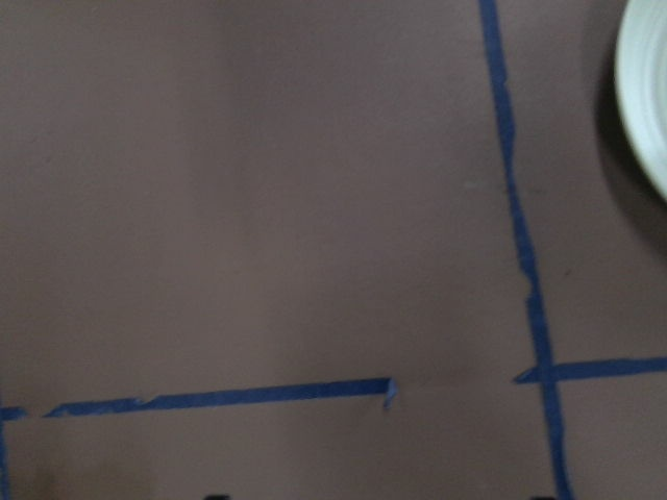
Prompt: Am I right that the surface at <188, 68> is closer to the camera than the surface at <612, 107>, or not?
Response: no

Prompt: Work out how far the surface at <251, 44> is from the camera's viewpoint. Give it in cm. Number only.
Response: 33.1

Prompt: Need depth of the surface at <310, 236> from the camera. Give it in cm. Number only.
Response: 31.7

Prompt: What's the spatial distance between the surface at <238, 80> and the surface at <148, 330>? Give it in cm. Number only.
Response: 18.6

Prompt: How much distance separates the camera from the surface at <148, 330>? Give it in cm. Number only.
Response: 34.1

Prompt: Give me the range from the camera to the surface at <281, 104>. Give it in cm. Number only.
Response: 32.5

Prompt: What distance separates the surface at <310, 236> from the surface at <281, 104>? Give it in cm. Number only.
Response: 9.2

